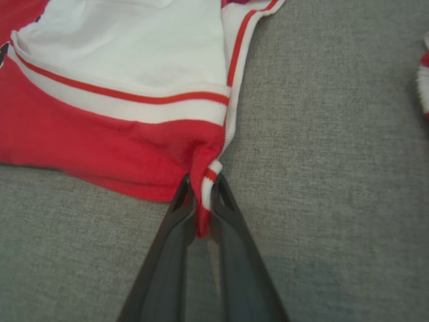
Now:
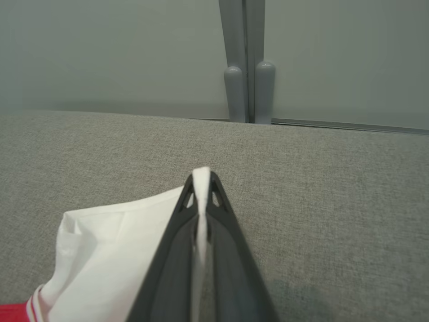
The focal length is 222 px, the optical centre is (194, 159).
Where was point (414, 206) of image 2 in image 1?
out of view
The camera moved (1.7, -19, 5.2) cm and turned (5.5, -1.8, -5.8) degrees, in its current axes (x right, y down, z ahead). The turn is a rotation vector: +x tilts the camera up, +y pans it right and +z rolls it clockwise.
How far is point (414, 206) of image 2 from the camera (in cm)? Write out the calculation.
Match in image 1: out of view, so can't triangulate
Estimated depth ≈ 13.5 cm
